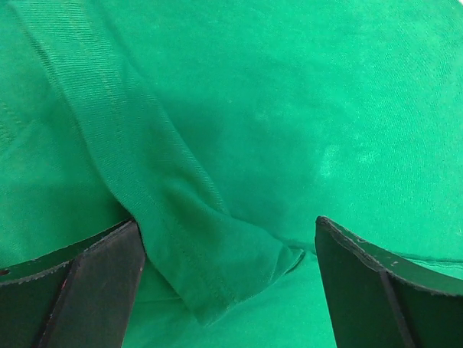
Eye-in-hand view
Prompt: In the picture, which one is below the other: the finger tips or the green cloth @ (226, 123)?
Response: The finger tips

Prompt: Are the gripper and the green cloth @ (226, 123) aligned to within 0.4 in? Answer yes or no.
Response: No

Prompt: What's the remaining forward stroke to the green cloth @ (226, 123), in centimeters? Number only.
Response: 5.1

